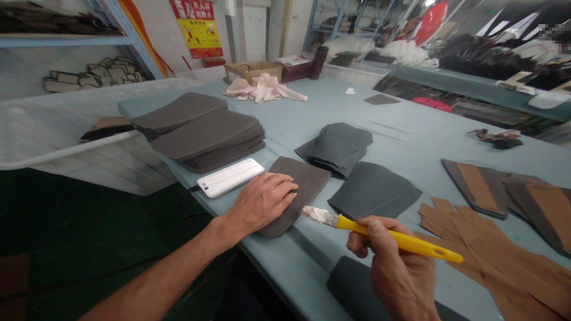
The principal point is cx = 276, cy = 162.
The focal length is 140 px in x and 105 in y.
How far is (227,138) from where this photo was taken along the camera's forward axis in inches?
12.03

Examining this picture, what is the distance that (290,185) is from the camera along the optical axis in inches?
10.16

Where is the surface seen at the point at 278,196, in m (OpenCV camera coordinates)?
(0.003, 0.073, 0.230)

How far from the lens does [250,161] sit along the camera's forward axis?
1.196 ft

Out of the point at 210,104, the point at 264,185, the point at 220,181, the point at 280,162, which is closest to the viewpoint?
the point at 264,185

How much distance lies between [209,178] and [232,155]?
9.4 centimetres

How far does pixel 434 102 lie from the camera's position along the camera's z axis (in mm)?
1463

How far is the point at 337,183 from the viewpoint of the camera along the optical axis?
14.70 inches

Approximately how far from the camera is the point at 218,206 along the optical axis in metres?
0.306

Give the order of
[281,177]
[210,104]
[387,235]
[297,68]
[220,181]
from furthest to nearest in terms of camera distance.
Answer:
[297,68], [210,104], [220,181], [281,177], [387,235]

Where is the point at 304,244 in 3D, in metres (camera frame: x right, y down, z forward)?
(0.052, 0.205, 0.266)

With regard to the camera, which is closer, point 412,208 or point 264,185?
point 264,185

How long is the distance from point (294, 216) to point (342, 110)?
67.5 centimetres

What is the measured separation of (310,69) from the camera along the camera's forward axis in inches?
36.30

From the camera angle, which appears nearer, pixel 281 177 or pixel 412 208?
pixel 281 177

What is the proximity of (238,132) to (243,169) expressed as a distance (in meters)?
0.115

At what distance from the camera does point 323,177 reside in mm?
327

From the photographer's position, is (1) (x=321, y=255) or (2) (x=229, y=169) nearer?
(1) (x=321, y=255)

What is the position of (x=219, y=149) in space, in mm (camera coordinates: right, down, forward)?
(-125, -39, 311)

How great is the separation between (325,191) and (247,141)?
0.259m

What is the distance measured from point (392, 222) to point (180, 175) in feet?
1.429

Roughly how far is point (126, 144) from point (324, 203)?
3.109ft

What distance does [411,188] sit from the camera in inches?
14.62
